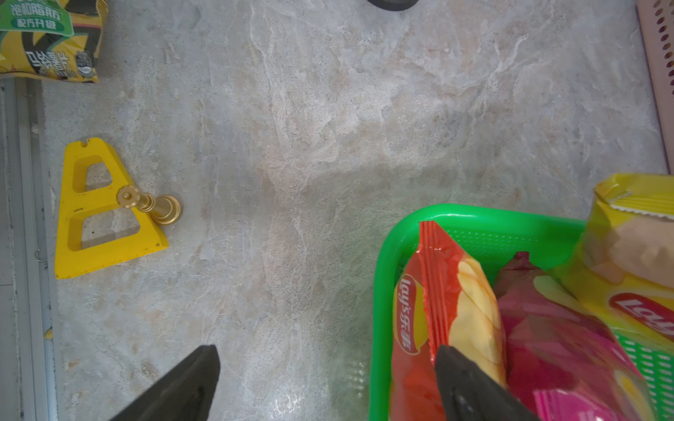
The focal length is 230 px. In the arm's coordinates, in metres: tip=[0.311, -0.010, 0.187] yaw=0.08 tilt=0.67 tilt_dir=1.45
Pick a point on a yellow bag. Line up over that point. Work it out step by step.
Yellow bag: pixel (50, 31)
Spot straight below the gripper: (303, 297)
Error right in the image ≈ -0.230 m
Error up in the image ≈ 0.226 m
Image right, in the arm's axes = (cos(yaw), sin(yaw)) = (cos(0.08), sin(0.08)) = (0.997, 0.080)
Image up, in the arm's axes = (-sin(yaw), cos(yaw)) = (-0.080, 0.997)
Move = error right × image right + error up × image up = -0.230 × (0.997, 0.080) + 0.226 × (-0.080, 0.997) = (-0.247, 0.207) m
New position = tip + move = (0.311, -0.010) + (-0.247, 0.207) = (0.064, 0.197) m
Distance to move = √((-0.247)² + 0.207²) = 0.322 m
Already lined up (within 0.02 m)? 0.322 ≥ 0.02, so no
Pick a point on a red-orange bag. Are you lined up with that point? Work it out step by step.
Red-orange bag: pixel (443, 279)
Spot straight below the gripper: (303, 297)
Error right in the image ≈ 0.060 m
Error up in the image ≈ 0.025 m
Image right, in the arm's axes = (cos(yaw), sin(yaw)) = (cos(0.08), sin(0.08)) = (0.997, 0.080)
Image up, in the arm's axes = (-sin(yaw), cos(yaw)) = (-0.080, 0.997)
Move = error right × image right + error up × image up = 0.060 × (0.997, 0.080) + 0.025 × (-0.080, 0.997) = (0.058, 0.030) m
New position = tip + move = (0.311, -0.010) + (0.058, 0.030) = (0.369, 0.020) m
Distance to move = √(0.058² + 0.030²) = 0.065 m
Lined up (within 0.02 m)? 0.065 ≥ 0.02, so no
